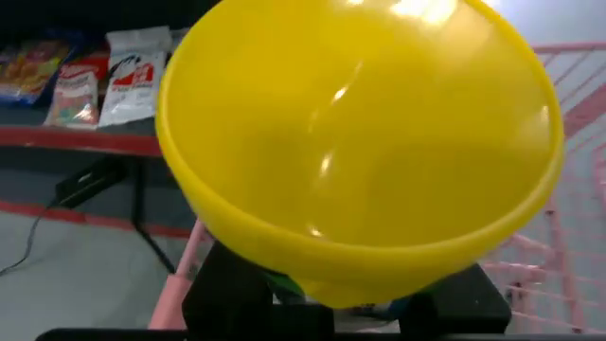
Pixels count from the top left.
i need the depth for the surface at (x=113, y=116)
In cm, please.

60.2 cm

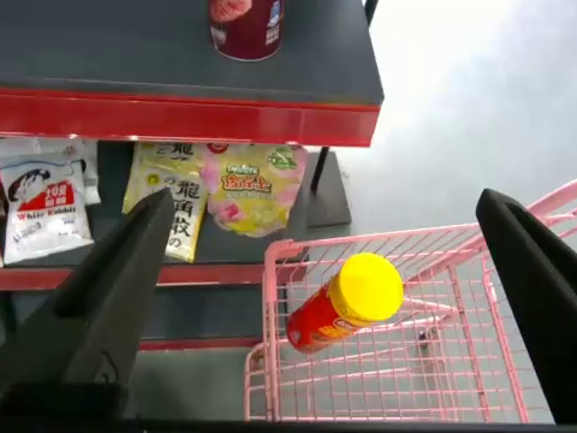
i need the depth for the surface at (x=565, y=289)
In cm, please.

8.2 cm

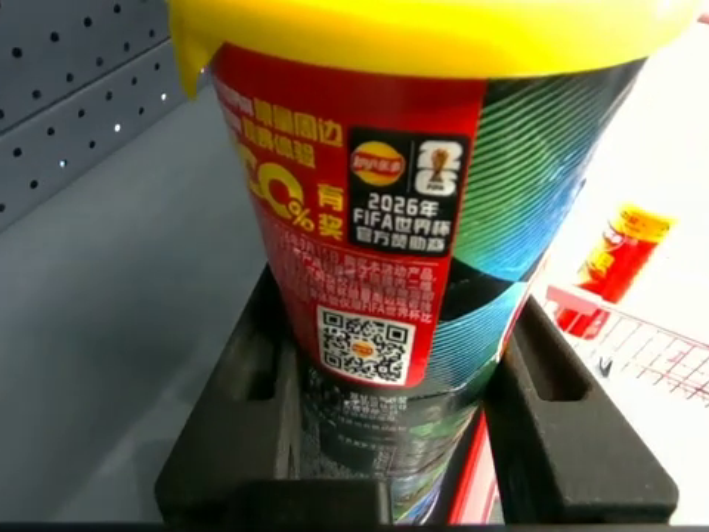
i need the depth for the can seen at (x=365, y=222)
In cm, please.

5.6 cm

